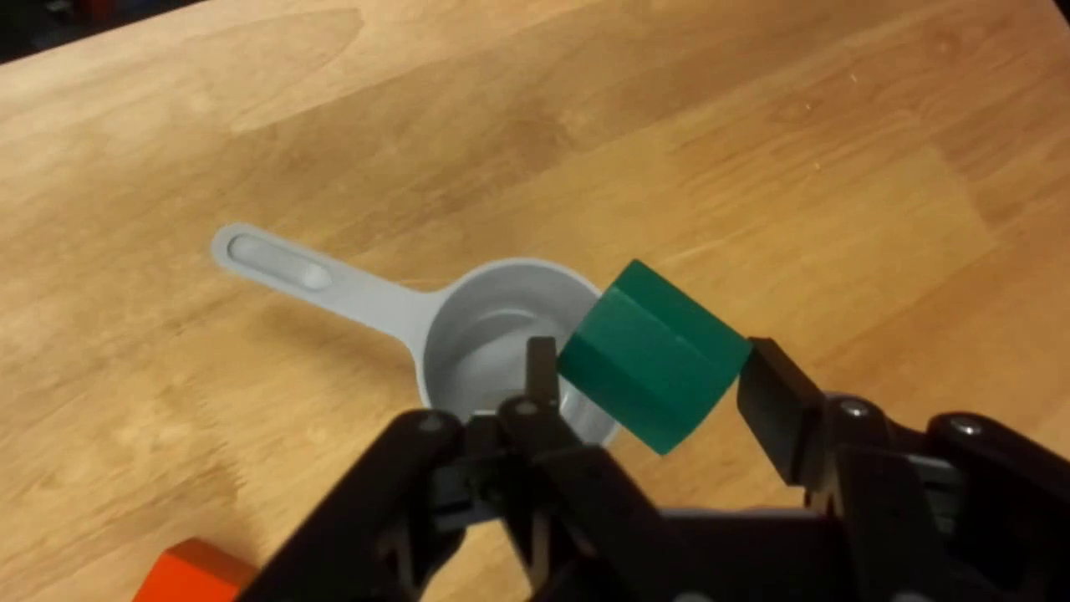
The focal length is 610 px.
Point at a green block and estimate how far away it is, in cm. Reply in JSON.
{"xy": [660, 359], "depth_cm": 15.6}
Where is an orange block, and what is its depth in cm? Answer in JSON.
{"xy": [192, 578], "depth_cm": 23.1}
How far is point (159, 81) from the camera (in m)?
0.291
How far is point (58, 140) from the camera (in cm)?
27.8
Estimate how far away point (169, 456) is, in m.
0.263
